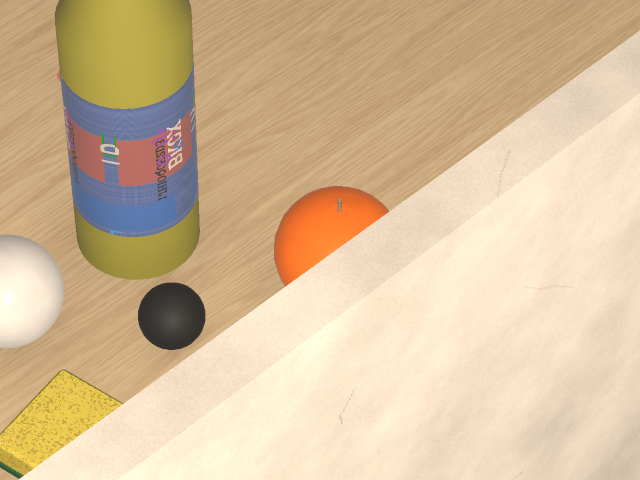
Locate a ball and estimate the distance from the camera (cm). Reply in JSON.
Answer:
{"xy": [171, 316], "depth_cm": 131.4}

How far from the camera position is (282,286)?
4.514 ft

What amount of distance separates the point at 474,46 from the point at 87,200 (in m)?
0.315

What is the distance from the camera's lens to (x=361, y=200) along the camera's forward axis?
1.331 metres

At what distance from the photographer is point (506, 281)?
0.787 m

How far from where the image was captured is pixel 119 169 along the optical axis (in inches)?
51.24

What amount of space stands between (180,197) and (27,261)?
0.100 metres

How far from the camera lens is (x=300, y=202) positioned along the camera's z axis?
133.8 centimetres

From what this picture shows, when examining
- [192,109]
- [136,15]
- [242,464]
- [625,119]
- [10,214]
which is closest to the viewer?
[242,464]

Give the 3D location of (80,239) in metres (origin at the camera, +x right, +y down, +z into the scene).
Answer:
(-0.146, 0.000, 1.380)

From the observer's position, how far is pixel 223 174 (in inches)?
56.46

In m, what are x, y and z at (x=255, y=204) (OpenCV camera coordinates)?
(-0.040, -0.022, 1.418)

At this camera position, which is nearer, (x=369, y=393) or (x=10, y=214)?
(x=369, y=393)

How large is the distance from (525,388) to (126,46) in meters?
0.446

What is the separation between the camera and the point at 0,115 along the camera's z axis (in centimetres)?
146.4

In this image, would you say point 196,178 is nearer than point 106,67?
No

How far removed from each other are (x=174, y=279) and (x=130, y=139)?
0.127 metres

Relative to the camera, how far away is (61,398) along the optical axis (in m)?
1.288
